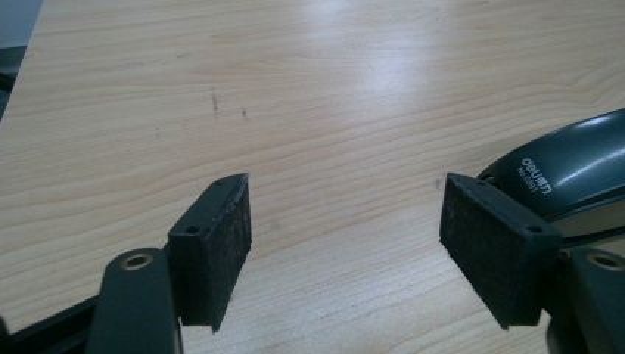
point [248, 126] range from camera:
23.6 cm.
which nearer point [411, 43] vs point [476, 311]:
Point [476, 311].
depth of point [44, 217]:
18.3 cm.
spatial distance point [44, 217] to point [311, 73]:
21.4 cm.
distance to point [311, 73] minus distance to point [518, 255]:
21.1 cm.
point [577, 220] camera range:
14.5 cm.
distance between point [577, 220] and point [411, 43]:
22.9 cm.
